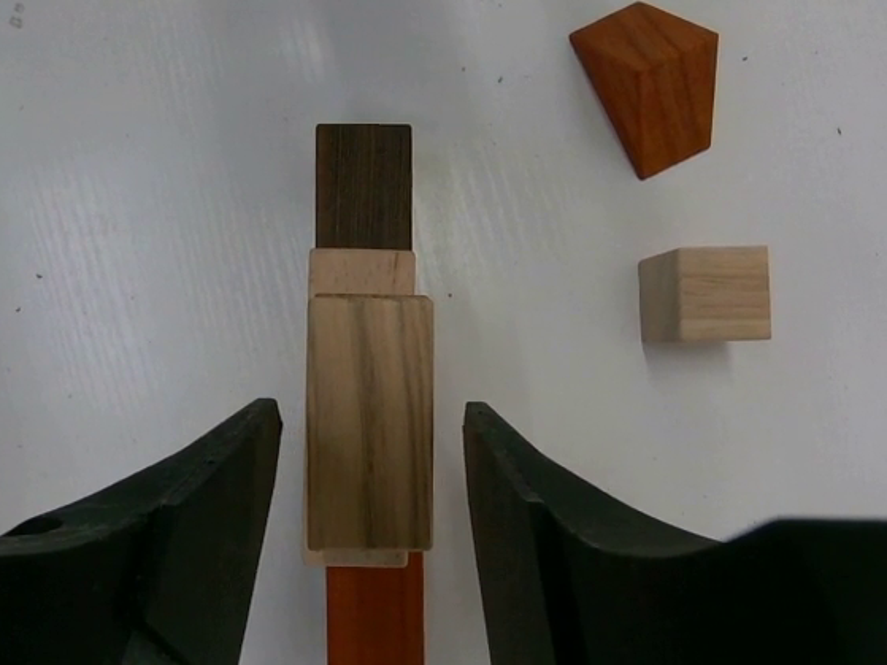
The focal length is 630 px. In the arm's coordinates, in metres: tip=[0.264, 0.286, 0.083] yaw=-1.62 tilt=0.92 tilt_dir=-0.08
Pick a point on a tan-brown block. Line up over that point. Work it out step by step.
Tan-brown block: at (702, 292)
Going straight down, the gripper lands at: (368, 415)
Gap right in the picture ≈ 0.102 m
Gap up in the picture ≈ 0.035 m
Picture right, in the arm's axes = (cos(yaw), sin(yaw)) = (cos(-1.62), sin(-1.62)) = (-0.049, -0.999)
Picture up, in the arm's axes = (-sin(yaw), cos(yaw)) = (0.999, -0.049)
Move = gap right * picture right + gap up * picture up = 0.102 * (-0.049, -0.999) + 0.035 * (0.999, -0.049) = (0.030, -0.104) m
Target = tip + move = (0.264, 0.286) + (0.030, -0.104) = (0.294, 0.182) m
Distance to move = sqrt(0.030^2 + (-0.104)^2) = 0.108 m
Lined up before the move (within 0.02 m)? 0.108 >= 0.02, so no
